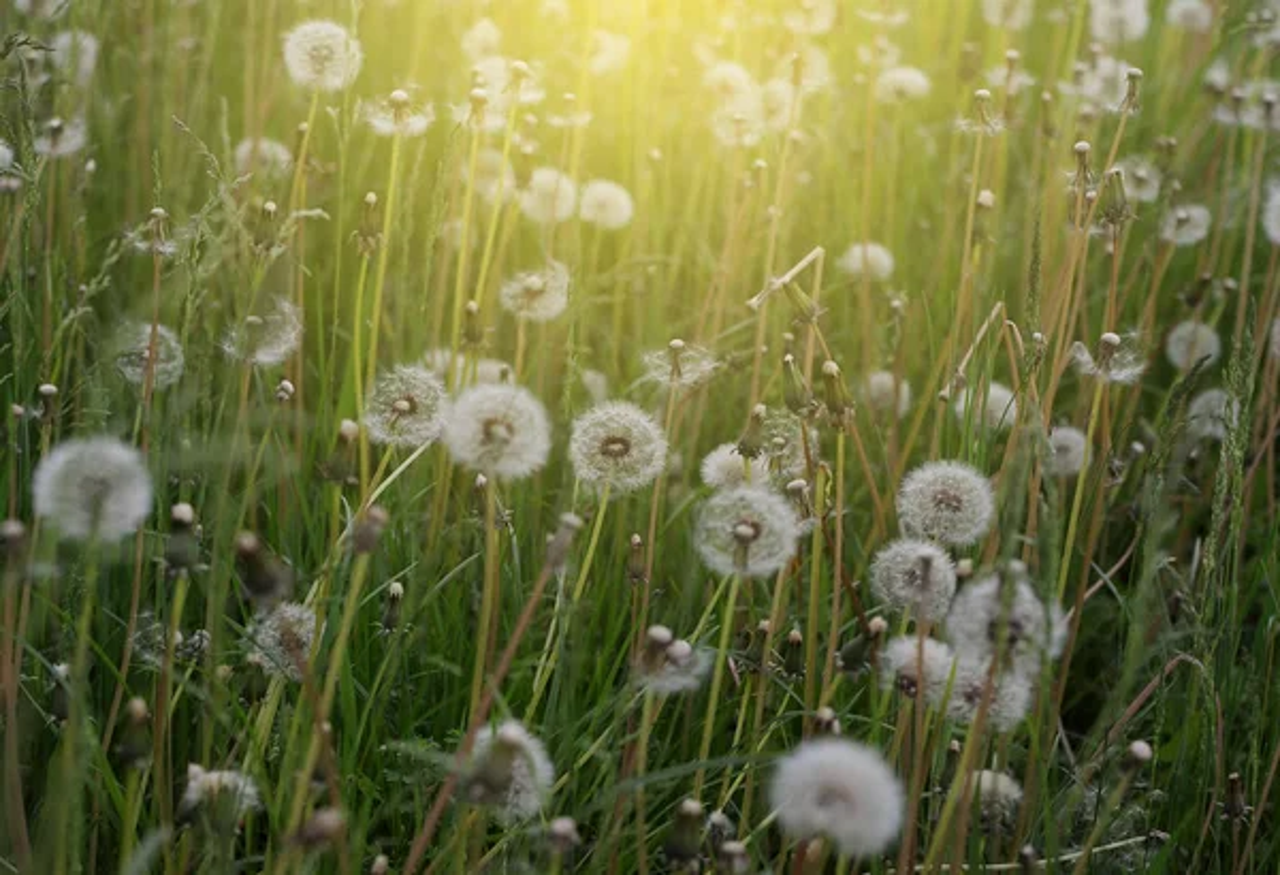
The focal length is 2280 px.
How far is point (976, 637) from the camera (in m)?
0.821
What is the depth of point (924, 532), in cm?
96.7
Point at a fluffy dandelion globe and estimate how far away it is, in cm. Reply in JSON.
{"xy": [837, 797], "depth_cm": 73.2}
